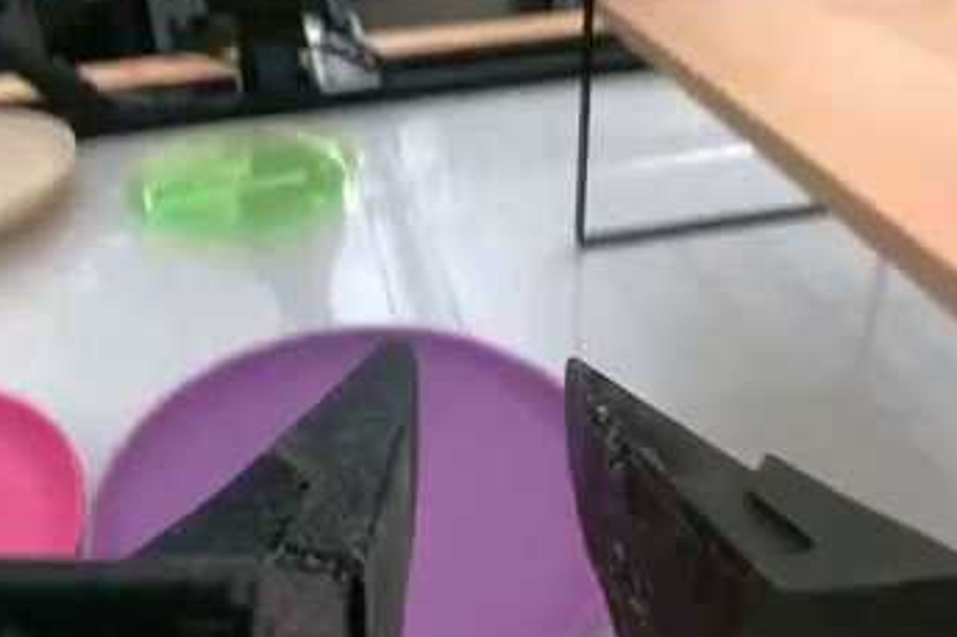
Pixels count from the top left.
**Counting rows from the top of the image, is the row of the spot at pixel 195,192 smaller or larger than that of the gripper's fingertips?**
smaller

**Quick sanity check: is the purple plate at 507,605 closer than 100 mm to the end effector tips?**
no

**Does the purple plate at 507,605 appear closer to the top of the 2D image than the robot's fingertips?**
no

